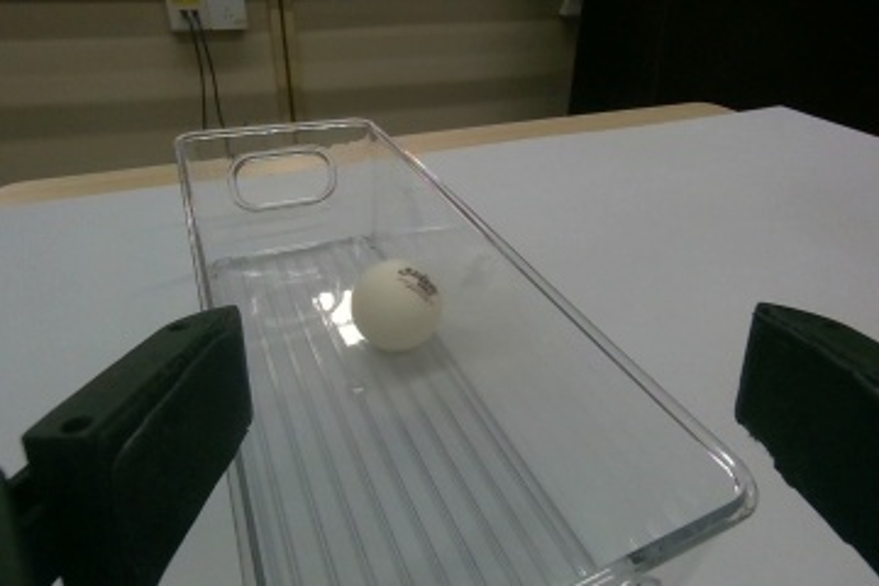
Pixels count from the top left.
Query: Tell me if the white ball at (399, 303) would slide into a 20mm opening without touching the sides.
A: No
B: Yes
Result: A
